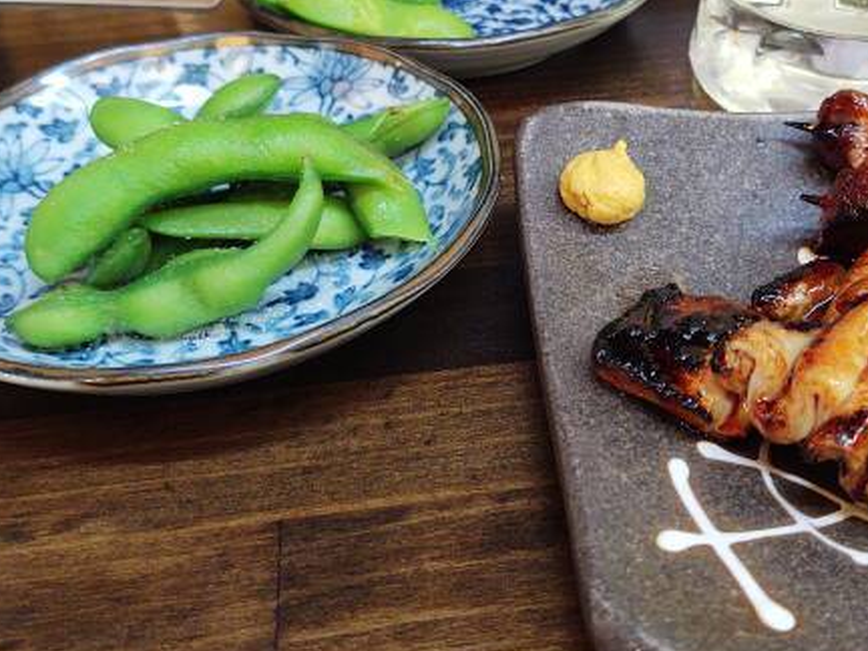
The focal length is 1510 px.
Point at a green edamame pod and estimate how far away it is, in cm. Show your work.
Pixel: (207, 167)
Edges: (39, 203), (400, 171)
Span in pixels = sqrt((400 - 39)^2 + (203 - 171)^2) = 362 px
Physical span: about 7.3 cm
Depth = focal length * physical span / span in pixels = 1510 * 7.3 / 362 = 30.5 cm
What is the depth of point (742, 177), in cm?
32.6
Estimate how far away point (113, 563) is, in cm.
25.3
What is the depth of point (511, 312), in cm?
30.7
